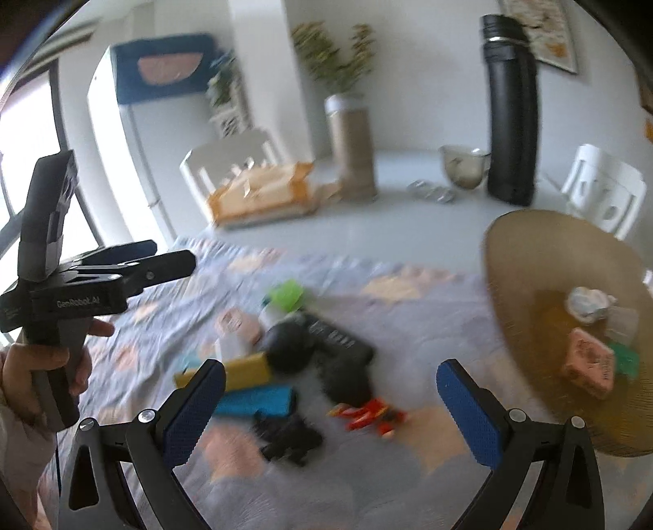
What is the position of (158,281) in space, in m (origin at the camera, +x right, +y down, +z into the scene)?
(-0.108, -0.005, 0.132)

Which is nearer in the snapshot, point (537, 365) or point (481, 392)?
point (481, 392)

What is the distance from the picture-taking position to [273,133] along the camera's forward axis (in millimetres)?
775

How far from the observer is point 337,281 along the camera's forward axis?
26.9 cm

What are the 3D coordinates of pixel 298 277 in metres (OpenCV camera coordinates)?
(-0.036, -0.013, 0.285)

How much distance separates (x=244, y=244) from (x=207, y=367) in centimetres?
31.2

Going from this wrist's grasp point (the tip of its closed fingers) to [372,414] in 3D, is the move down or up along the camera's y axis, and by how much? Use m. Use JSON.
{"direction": "down", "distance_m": 0.042}

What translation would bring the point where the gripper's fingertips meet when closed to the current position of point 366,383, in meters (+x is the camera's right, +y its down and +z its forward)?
(0.022, 0.024, 0.023)

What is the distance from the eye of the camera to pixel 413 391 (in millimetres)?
163

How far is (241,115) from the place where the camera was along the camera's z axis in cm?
73.6

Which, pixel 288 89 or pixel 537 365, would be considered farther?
pixel 288 89

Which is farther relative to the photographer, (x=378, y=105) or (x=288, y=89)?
(x=378, y=105)

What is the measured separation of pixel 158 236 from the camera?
0.91 m

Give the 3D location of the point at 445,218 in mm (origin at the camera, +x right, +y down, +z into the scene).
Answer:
(181, -111, 352)

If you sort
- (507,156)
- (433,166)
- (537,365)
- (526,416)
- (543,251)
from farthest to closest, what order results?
(433,166), (507,156), (543,251), (537,365), (526,416)

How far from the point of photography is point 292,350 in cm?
17.7

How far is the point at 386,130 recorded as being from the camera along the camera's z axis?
0.77m

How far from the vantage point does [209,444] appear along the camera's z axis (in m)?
0.15

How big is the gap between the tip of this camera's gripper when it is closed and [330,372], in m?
0.04

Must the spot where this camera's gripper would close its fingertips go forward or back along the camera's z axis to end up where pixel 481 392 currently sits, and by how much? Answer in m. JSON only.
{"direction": "back", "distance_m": 0.055}

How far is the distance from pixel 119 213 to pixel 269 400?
4.935ft

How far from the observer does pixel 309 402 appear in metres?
0.17

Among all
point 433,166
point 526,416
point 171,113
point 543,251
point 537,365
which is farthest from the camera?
point 171,113

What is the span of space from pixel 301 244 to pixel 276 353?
19.9cm

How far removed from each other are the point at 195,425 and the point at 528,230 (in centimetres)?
30.4

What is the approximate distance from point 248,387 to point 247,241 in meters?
0.27

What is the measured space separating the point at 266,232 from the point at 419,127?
71.2 cm
